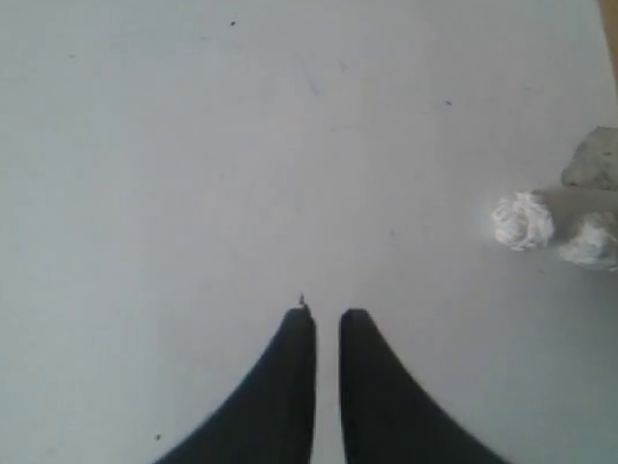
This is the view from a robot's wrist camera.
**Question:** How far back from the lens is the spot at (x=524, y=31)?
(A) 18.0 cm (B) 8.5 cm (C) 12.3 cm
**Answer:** A

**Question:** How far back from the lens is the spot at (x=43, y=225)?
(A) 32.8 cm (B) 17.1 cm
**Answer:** B

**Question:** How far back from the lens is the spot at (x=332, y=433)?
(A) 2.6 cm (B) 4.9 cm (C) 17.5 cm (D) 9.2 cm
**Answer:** C

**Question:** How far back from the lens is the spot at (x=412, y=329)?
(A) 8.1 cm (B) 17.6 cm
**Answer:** B

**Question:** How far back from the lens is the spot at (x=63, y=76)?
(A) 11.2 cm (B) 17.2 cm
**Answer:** B

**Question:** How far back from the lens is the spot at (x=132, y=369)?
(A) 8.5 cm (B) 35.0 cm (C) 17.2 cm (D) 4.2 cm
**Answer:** C

